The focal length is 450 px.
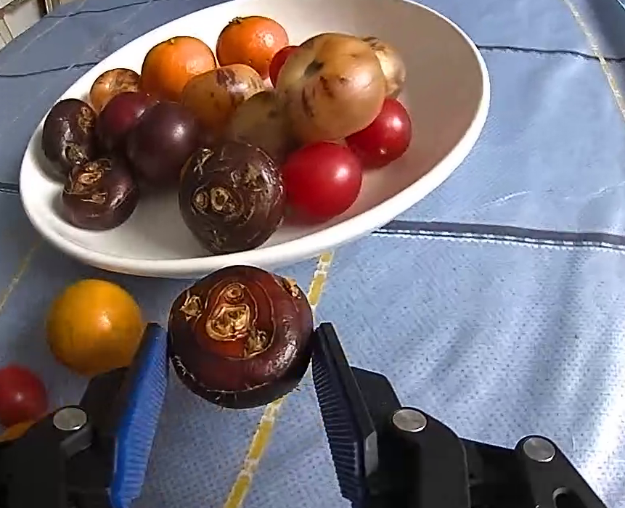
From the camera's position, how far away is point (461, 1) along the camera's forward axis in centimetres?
32.4

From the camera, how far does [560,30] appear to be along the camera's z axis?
277 mm

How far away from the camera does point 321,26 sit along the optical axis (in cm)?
28.9

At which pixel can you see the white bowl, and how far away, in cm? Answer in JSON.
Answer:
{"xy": [456, 68], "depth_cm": 21.1}

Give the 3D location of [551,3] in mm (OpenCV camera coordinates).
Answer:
(221, -210, 309)

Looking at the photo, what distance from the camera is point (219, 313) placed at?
12.0cm

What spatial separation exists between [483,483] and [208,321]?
0.081 metres

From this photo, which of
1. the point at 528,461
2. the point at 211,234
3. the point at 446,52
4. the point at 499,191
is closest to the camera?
the point at 528,461

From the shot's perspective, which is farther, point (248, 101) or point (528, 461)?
point (248, 101)

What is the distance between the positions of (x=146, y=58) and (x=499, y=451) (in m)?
0.265

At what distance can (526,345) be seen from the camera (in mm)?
148

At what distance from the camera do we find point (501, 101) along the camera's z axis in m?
0.233

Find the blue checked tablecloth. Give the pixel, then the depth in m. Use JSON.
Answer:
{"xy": [565, 162], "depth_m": 0.197}

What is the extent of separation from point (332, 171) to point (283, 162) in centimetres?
2.3

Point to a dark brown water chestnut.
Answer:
[239, 334]

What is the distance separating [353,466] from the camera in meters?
0.078

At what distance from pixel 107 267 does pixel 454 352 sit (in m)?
0.128

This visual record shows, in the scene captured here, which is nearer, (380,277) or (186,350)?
(186,350)

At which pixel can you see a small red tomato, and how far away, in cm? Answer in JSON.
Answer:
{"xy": [14, 395], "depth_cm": 13.3}

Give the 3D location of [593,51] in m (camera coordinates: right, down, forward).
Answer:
(0.211, -0.138, 0.254)

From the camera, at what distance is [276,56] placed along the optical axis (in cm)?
22.9

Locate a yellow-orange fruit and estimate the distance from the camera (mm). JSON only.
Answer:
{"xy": [93, 326], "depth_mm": 142}
